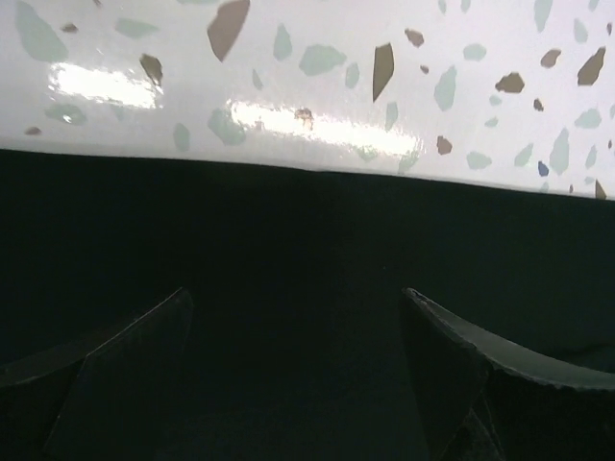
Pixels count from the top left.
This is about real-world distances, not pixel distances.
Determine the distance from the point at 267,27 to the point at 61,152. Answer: 10.1 cm.
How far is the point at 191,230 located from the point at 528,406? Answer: 14.6 cm.
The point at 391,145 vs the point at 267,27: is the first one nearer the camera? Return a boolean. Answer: False
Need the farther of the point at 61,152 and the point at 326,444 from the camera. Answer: The point at 326,444.
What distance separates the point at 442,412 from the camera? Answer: 9.9 cm.
